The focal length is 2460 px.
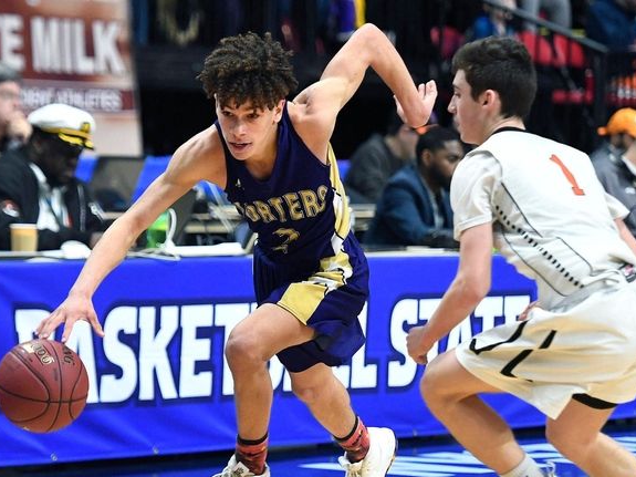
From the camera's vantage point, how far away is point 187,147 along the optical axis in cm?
924

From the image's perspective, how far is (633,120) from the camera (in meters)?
18.7

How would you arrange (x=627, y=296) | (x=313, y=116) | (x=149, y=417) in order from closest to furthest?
(x=627, y=296)
(x=313, y=116)
(x=149, y=417)

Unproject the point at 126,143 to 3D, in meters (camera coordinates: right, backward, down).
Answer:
(-1.59, -20.50, -0.79)

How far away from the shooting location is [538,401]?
808 centimetres

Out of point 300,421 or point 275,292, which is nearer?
point 275,292

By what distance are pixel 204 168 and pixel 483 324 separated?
487cm

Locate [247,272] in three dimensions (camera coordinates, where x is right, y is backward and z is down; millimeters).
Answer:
(-365, -12679, 177)

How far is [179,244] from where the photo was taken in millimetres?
14642

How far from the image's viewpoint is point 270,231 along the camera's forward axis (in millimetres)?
9641

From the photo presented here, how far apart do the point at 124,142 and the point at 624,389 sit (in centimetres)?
1267

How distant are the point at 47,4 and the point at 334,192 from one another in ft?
33.7

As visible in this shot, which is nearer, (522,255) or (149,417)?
(522,255)

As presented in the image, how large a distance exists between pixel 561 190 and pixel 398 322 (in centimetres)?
521

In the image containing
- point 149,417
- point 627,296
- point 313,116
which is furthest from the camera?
point 149,417

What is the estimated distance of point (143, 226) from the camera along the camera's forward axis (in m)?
9.05

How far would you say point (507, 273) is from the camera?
45.8 ft

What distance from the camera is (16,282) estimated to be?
1166 centimetres

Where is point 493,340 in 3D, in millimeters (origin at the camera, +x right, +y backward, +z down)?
(580, -8103, 336)

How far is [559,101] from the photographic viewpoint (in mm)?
25075

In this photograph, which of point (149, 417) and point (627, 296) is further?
point (149, 417)

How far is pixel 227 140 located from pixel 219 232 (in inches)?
277

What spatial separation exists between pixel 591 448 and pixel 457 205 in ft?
3.06
